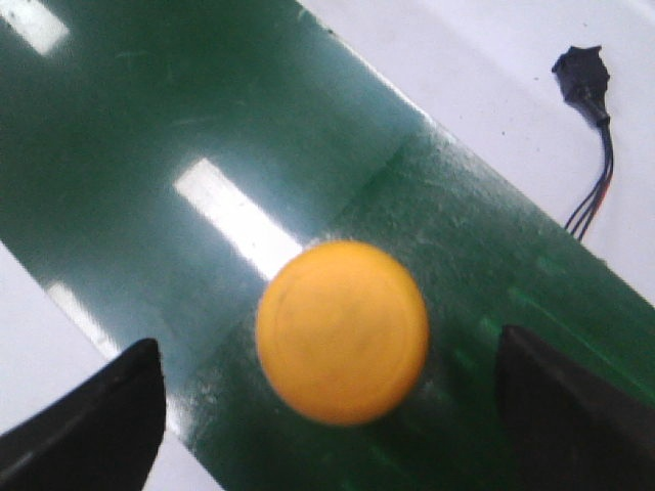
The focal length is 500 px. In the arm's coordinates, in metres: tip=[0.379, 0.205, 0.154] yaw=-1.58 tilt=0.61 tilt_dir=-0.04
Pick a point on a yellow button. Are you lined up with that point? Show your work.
Yellow button: at (342, 316)
Spot straight below the gripper: (336, 371)
Offset right in the picture ~ 0.002 m
Offset up in the picture ~ 0.012 m
Picture right, in the arm's axes = (cos(yaw), sin(yaw)) = (cos(-1.58), sin(-1.58)) = (-0.009, -1.000)
Picture up, in the arm's axes = (-sin(yaw), cos(yaw)) = (1.000, -0.009)
Move = offset right * picture right + offset up * picture up = 0.002 * (-0.009, -1.000) + 0.012 * (1.000, -0.009) = (0.012, -0.002) m
Target = tip + move = (0.379, 0.205) + (0.012, -0.002) = (0.391, 0.203) m
Length of the move = sqrt(0.012**2 + (-0.002)**2) = 0.012 m
Lined up (within 0.02 m)? 0.012 < 0.02, so yes
